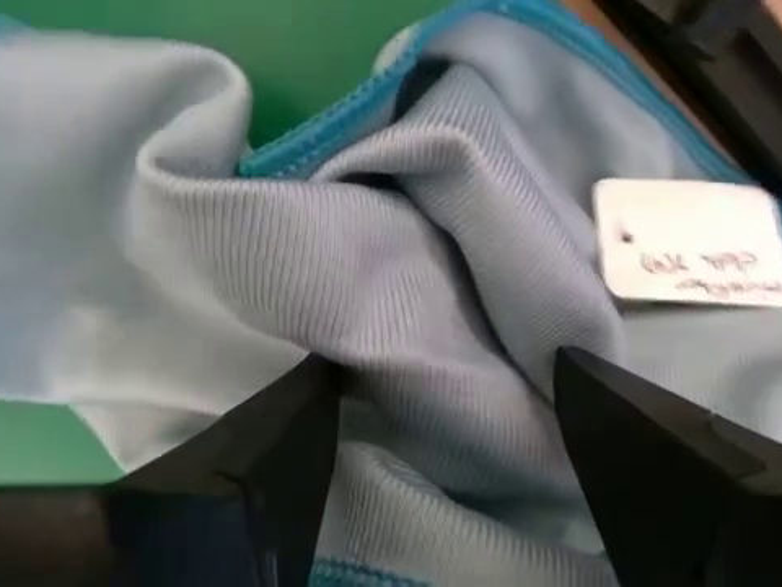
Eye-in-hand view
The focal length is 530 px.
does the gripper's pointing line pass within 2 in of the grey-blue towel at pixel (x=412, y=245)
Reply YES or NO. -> YES
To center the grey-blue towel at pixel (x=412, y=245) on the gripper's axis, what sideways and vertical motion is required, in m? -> 0.007 left, then 0.028 up
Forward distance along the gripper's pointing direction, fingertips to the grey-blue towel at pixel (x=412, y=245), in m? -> 0.008
